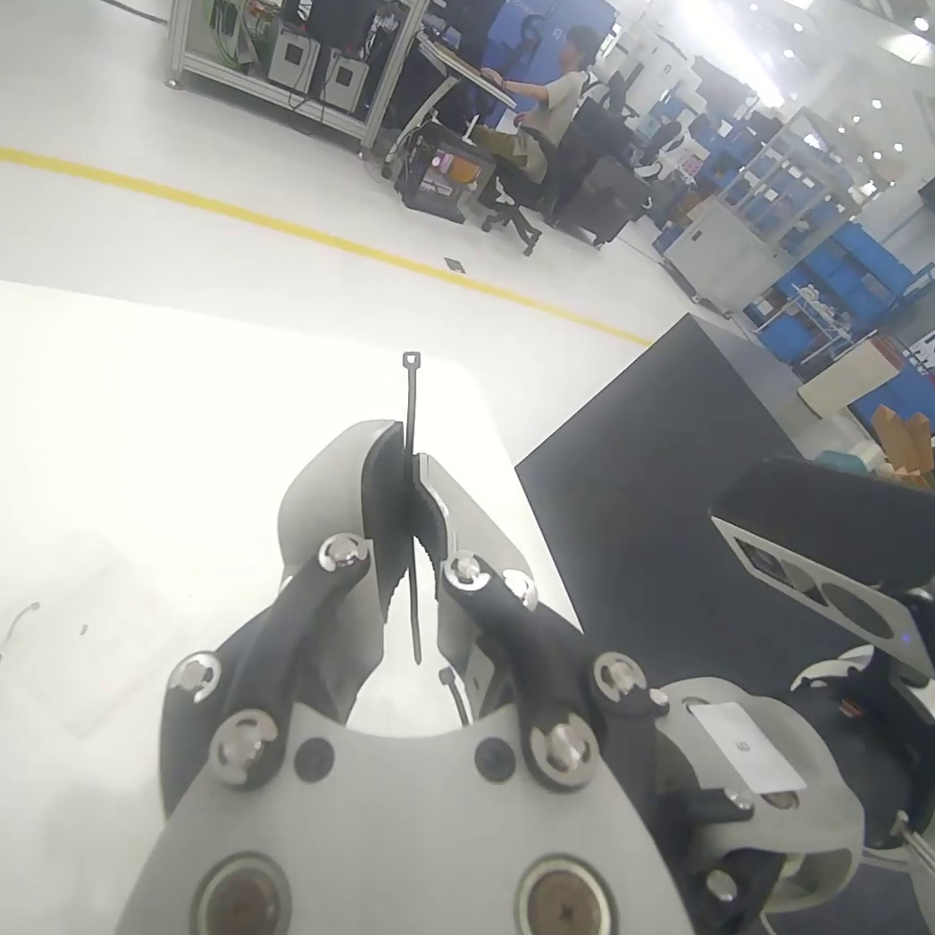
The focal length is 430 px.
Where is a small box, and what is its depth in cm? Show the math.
Location: (291, 52)
Edges: (271, 50), (316, 62)
Span in pixels = sqrt((316 - 271)^2 + (62 - 50)^2) = 47 px
Real span: about 25.3 cm
Depth = focal length * real span / span in pixels = 430 * 25.3 / 47 = 231.5 cm
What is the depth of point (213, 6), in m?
2.05
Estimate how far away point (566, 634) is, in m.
0.08
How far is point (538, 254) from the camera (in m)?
3.22
